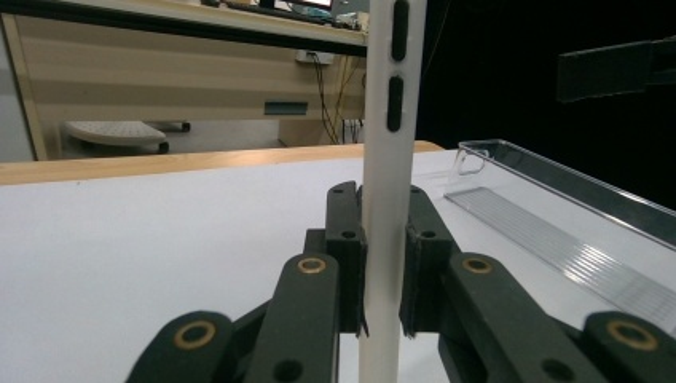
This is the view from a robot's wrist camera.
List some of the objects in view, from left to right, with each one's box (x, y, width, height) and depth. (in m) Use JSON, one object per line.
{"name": "beige desk", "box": [0, 140, 443, 45], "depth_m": 0.387}
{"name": "beige desk", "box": [3, 0, 362, 160], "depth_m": 1.109}
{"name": "white chair base", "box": [65, 121, 104, 32], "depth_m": 1.637}
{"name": "white power outlet box", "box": [295, 49, 40, 16], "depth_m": 1.480}
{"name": "clear plastic tray", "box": [445, 140, 231, 195], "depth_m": 0.329}

